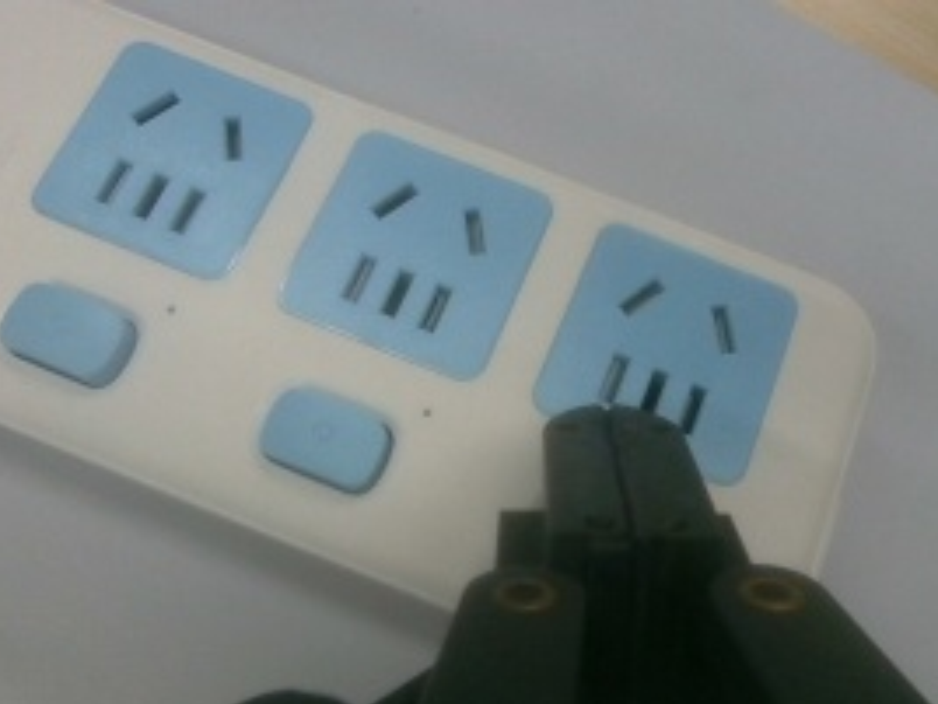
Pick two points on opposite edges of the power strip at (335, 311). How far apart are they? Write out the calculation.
Real span ≈ 7.0 cm
Edge pixels: (252, 527), (409, 122)
Span in the image = √((409 − 252)² + (527 − 122)²) = 434 px
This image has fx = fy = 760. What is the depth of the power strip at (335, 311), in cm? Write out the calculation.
Depth = focal length × real span / span in the image = 760 × 7.0 / 434 = 12.3 cm
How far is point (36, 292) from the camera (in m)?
0.114
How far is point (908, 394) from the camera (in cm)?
15.3
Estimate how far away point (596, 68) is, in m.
0.166
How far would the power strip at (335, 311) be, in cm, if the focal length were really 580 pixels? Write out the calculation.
Depth = focal length × real span / span in the image = 580 × 7.0 / 434 = 9.4 cm
